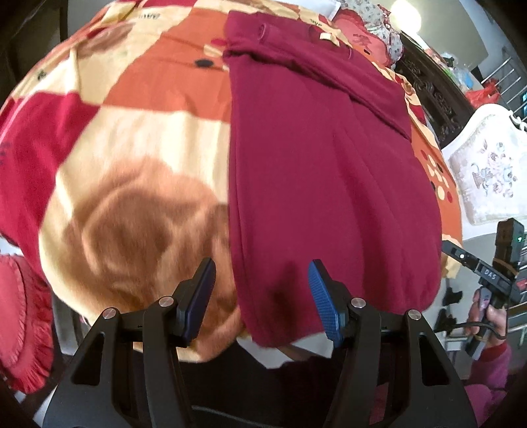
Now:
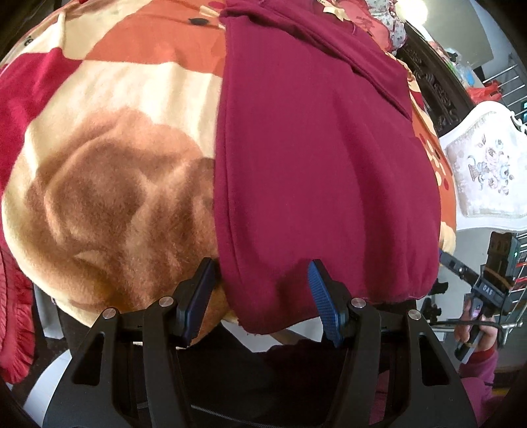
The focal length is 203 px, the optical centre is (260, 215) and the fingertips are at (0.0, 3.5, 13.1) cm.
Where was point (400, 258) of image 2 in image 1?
[396, 279]
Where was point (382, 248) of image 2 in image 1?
[380, 270]
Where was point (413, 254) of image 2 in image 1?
[411, 273]
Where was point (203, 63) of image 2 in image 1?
[212, 109]
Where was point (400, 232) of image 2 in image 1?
[394, 255]
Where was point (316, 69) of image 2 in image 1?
[314, 104]
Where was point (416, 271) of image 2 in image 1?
[416, 288]
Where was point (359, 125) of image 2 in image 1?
[356, 160]
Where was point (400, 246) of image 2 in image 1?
[395, 268]
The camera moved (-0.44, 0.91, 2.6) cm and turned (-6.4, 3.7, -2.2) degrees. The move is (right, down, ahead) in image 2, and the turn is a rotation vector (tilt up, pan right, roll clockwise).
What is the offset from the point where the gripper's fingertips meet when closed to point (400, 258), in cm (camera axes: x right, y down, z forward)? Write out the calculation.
In image 1: (396, 279)
Lens distortion: significant, but it mostly cancels in the depth
Without the rotation = (396, 279) rotated by (6.4, -3.7, 2.2) degrees = (372, 257)
Shift in x = 372 - 400 = -28 px
Pixels from centre = 372 - 260 = 112 px
Depth = (focal length × move right - pixels from centre × move ahead) / shift = (203 × (-0.44) - 112 × 2.6) / (-28) = (-89.32 - 291.2) / (-28) = -380.52 / (-28) = 13.6 cm
Right of the camera ≈ 11.6 cm
Down from the camera ≈ 3.6 cm
From the fingertips = (right, down, depth) - fingertips = (11.6, 3.6, 13.6) - (0.0, 3.5, 13.1) = (11.6, 0.1, 0.5) cm
Between the fingers? no
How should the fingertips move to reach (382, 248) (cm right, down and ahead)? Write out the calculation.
In image 1: (380, 270)
Lens distortion: significant, but it mostly cancels in the depth
Without the rotation = (380, 270) rotated by (6.4, -3.7, 2.2) degrees = (359, 249)
Shift in x = 359 - 382 = -23 px
Pixels from centre = 359 - 260 = 99 px
Depth = (focal length × move right - pixels from centre × move ahead) / shift = (203 × (-0.44) - 99 × 2.6) / (-23) = (-89.32 - 257.4) / (-23) = -346.72 / (-23) = 15.1 cm
Right of the camera ≈ 10.5 cm
Down from the camera ≈ 2.8 cm
From the fingertips = (right, down, depth) - fingertips = (10.5, 2.8, 15.1) - (0.0, 3.5, 13.1) = (10.5, -0.7, 2.0) cm
Between the fingers? no
